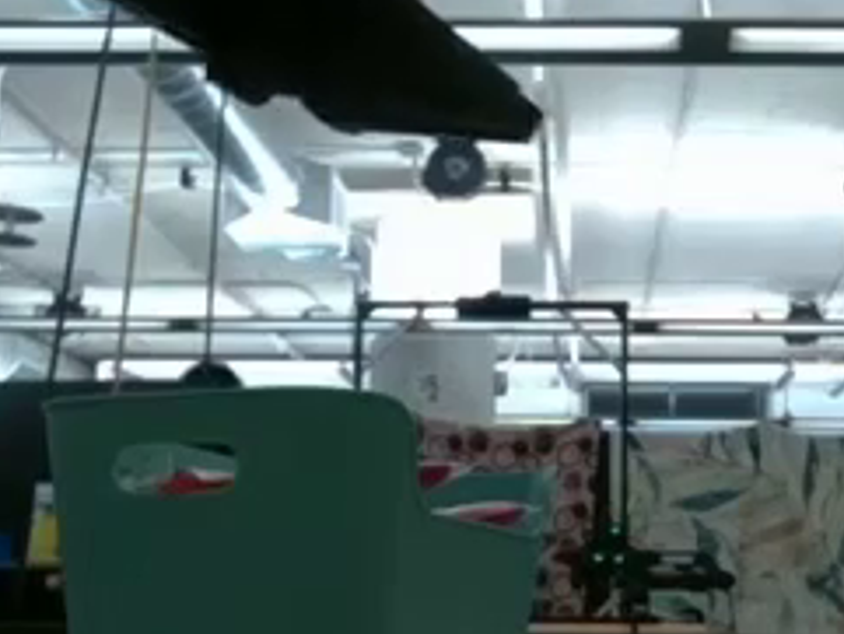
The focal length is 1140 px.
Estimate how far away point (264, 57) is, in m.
0.31
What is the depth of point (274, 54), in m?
0.32
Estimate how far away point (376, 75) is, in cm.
32.2
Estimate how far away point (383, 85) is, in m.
0.32
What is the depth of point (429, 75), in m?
0.33
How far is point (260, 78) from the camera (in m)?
0.32
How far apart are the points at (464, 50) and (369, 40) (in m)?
0.03
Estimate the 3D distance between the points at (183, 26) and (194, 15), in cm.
5.1
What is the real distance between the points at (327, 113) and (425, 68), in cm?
6.4
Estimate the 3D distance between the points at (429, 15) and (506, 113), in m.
0.03
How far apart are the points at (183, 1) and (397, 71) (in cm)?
6.8
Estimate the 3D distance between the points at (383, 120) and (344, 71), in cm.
5.0
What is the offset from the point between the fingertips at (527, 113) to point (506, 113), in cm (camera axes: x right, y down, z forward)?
-0.5, 0.5, -1.7
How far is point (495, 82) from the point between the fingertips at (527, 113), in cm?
2.1
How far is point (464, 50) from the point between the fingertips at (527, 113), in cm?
3.0
